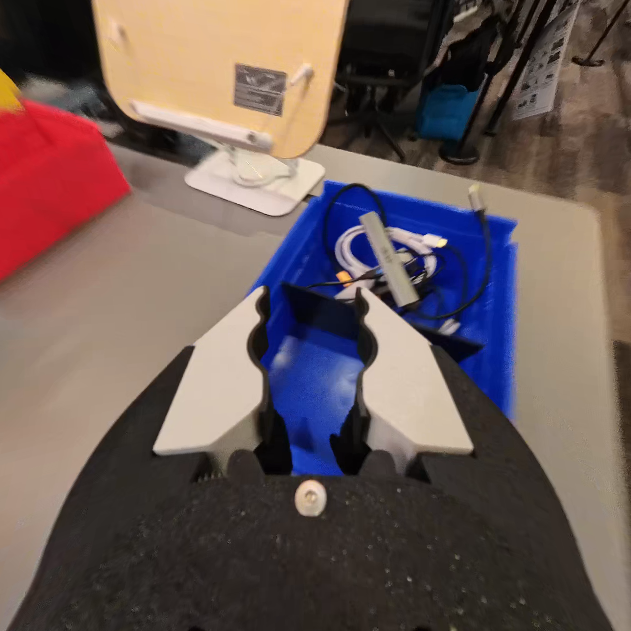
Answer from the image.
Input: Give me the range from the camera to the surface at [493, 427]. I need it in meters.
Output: 0.066 meters
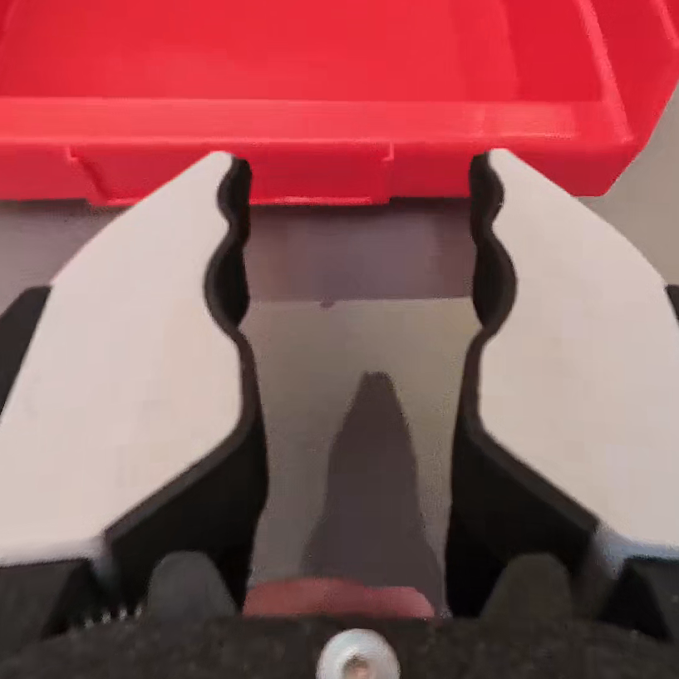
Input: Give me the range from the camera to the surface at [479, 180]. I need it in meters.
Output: 0.114 meters
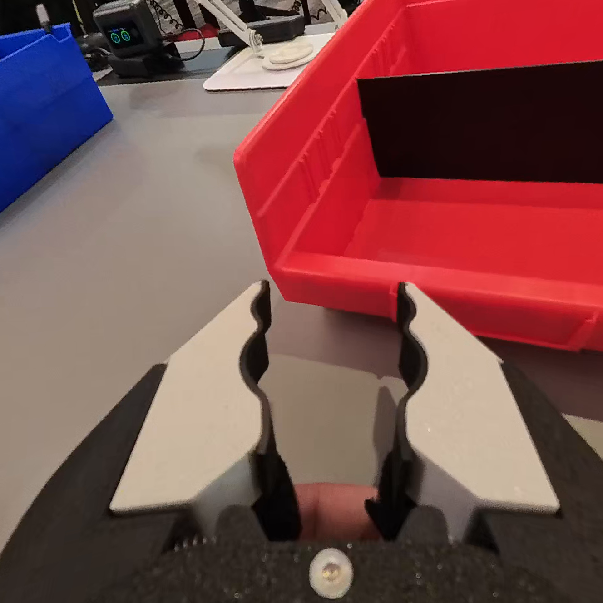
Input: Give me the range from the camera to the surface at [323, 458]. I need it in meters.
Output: 0.169 meters
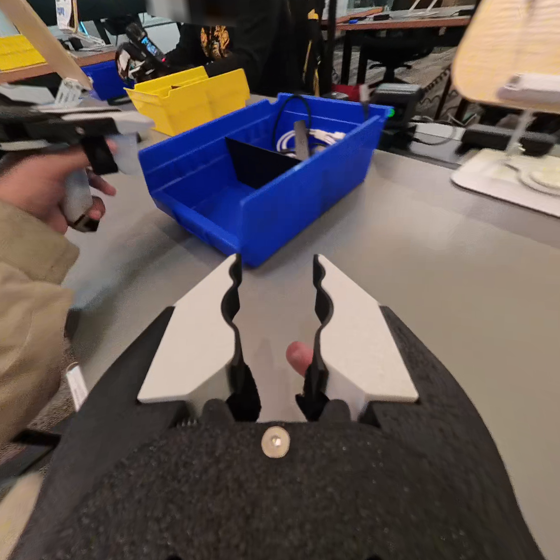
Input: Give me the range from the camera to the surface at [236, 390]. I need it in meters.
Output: 0.077 meters
